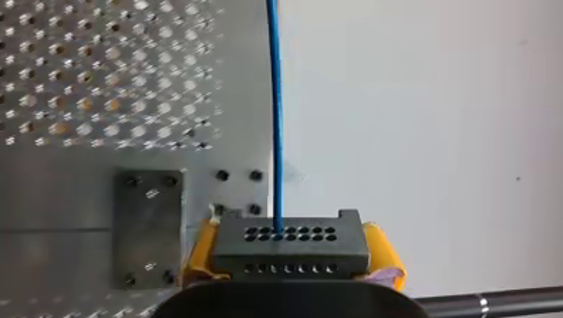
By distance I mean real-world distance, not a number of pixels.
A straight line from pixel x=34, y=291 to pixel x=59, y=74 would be 17.1 cm long.
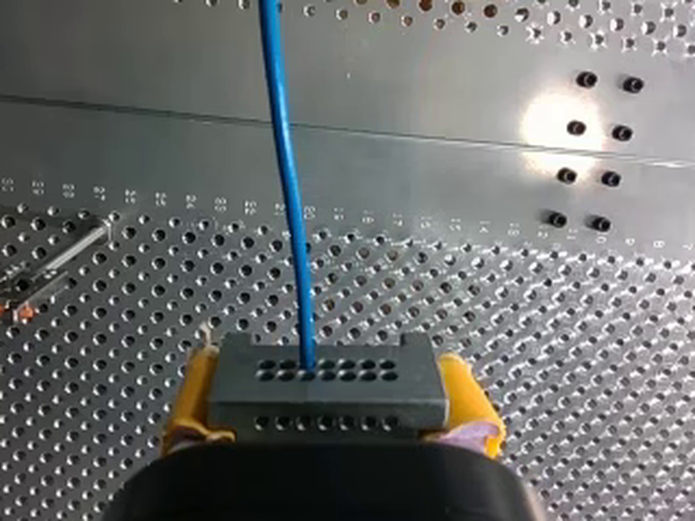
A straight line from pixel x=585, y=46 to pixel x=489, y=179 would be 9.8 cm long.
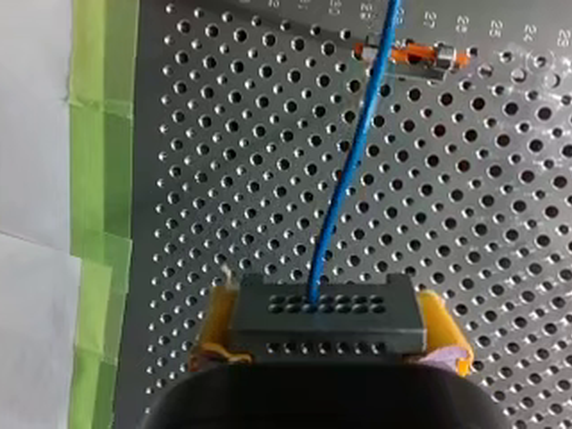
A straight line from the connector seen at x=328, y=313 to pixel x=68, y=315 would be 40.0 cm long.
